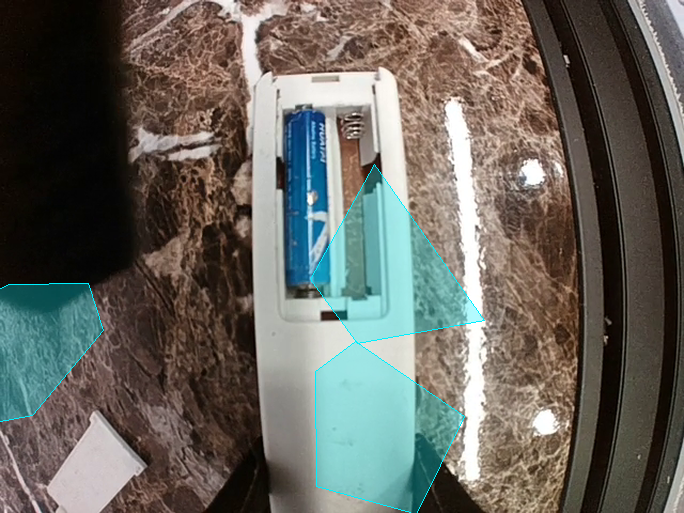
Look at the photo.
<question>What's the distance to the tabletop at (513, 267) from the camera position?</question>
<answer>approximately 9.6 centimeters</answer>
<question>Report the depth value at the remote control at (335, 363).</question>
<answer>approximately 7.7 centimeters</answer>
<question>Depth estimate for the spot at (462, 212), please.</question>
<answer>approximately 9.8 centimeters</answer>
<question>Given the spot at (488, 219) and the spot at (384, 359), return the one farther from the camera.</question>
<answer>the spot at (488, 219)</answer>
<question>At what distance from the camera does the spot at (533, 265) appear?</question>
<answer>approximately 9.5 centimeters</answer>
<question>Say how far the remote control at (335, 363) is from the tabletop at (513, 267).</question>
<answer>approximately 5.8 centimeters</answer>
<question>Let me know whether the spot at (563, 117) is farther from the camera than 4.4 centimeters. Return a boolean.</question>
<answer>true</answer>
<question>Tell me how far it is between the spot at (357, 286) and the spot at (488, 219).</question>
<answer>approximately 4.5 centimeters</answer>
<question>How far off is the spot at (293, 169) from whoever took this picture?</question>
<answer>approximately 8.3 centimeters</answer>
